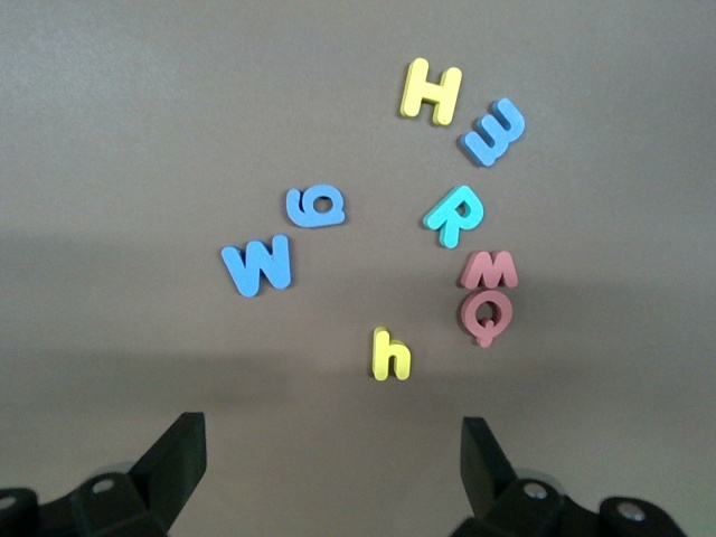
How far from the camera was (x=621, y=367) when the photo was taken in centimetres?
31.5

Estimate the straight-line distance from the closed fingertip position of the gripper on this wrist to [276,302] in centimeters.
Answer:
11.9

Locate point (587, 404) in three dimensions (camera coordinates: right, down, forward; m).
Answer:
(0.167, 0.097, 0.317)

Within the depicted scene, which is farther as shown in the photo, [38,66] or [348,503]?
[348,503]

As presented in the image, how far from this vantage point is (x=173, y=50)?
9.05 inches

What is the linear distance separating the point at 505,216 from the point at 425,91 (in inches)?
3.65

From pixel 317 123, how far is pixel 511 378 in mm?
213

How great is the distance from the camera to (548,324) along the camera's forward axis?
0.299 meters

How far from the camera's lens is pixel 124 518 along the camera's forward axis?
0.088 metres

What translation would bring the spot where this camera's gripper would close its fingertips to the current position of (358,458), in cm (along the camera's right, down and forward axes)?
(0.8, 6.5, 13.3)

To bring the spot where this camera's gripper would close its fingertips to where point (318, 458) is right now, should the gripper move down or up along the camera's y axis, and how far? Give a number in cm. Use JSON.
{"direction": "down", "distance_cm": 6.3}

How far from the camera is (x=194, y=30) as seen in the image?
0.229 metres

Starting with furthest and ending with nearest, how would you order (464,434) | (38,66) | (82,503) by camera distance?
(38,66) > (464,434) > (82,503)

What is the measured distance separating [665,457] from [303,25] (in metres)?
0.404

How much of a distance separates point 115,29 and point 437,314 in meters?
0.243

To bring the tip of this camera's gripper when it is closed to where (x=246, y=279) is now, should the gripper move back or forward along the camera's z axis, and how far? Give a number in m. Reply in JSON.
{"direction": "forward", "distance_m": 0.089}

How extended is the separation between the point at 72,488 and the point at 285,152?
24.8cm

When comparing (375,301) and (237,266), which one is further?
(375,301)

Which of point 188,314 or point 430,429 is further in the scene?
point 430,429

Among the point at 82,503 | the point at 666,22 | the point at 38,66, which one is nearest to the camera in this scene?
the point at 82,503

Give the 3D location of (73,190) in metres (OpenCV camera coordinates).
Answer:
(-0.158, -0.045, 0.236)

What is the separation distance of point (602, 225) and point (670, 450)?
19.6 cm

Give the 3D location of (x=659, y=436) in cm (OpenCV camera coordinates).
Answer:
(23.2, 12.7, 33.4)

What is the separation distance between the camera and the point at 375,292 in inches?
10.81

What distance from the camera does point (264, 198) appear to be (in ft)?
0.829

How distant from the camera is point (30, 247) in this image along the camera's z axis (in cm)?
23.9

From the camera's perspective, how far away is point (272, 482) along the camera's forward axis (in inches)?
11.47
